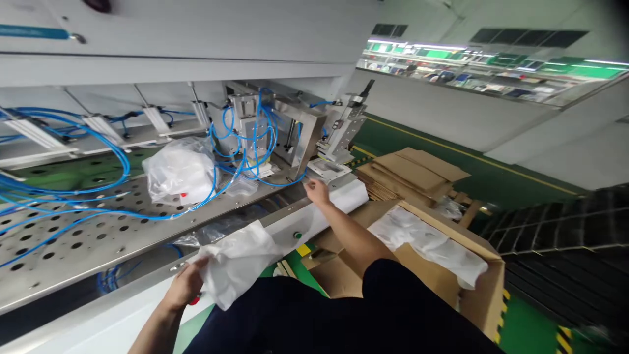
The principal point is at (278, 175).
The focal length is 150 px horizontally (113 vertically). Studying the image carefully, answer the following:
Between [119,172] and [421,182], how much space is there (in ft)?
8.07

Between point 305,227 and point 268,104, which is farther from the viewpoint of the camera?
point 305,227

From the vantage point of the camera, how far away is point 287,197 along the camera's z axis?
110.9cm

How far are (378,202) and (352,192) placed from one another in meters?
0.21

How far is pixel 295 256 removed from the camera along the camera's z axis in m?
1.44

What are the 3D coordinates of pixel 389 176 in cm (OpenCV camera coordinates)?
(126.5, 0.9, 176.2)

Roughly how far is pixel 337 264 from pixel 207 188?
539 mm

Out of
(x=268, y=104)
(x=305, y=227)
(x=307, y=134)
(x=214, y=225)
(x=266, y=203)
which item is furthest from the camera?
(x=266, y=203)

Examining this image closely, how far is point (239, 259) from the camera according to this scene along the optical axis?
0.37 metres

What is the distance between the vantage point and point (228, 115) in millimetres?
483

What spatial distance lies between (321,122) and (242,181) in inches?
15.82

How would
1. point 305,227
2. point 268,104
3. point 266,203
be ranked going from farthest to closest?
point 266,203 → point 305,227 → point 268,104

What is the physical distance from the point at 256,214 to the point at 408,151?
238.7cm

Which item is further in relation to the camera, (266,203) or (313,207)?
(266,203)

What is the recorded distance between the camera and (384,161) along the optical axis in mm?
1913

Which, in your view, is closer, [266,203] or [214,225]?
[214,225]

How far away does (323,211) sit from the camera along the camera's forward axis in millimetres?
479

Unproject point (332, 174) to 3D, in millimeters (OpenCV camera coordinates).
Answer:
(230, -9, 663)

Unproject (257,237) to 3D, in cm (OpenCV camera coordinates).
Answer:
(-5.3, 20.0, 38.0)

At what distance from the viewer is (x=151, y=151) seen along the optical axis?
68.0cm

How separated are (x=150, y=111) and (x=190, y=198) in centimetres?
40.6

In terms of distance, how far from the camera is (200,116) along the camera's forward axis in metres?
0.61

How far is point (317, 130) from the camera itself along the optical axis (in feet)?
1.41
